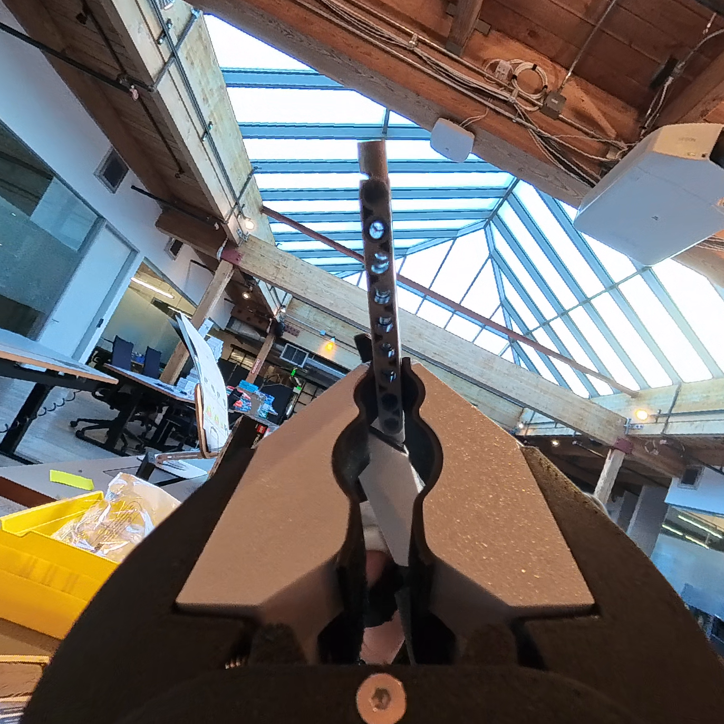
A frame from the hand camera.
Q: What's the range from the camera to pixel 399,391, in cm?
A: Roughly 12.6 centimeters
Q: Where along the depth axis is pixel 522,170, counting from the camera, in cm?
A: Roughly 256.0 centimeters
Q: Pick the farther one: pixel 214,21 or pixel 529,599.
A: Pixel 214,21
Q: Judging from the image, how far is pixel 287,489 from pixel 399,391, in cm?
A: Roughly 5.2 centimeters
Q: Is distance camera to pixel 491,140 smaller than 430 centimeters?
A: Yes
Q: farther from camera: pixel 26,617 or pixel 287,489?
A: Pixel 26,617
